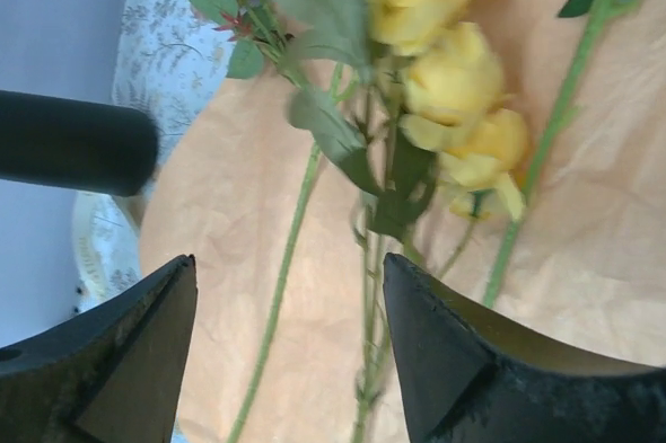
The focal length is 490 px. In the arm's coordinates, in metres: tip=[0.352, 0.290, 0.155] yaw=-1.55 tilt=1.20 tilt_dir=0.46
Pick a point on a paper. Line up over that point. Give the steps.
Paper: pixel (637, 276)
Spot straight below the gripper: (497, 266)
Gap right in the picture ≈ 0.060 m
Gap up in the picture ≈ -0.005 m
Picture right, in the arm's axes = (cos(yaw), sin(yaw)) = (cos(-1.55), sin(-1.55)) = (0.021, -1.000)
Picture up, in the arm's axes = (-sin(yaw), cos(yaw)) = (1.000, 0.021)
Move = gap right × picture right + gap up × picture up = 0.060 × (0.021, -1.000) + (-0.005) × (1.000, 0.021) = (-0.004, -0.060) m
Target = tip + move = (0.352, 0.290) + (-0.004, -0.060) = (0.348, 0.230) m
Distance to move = √((-0.004)² + (-0.060)²) = 0.060 m
Lined up before the move (within 0.02 m)? 0.060 ≥ 0.02, so no
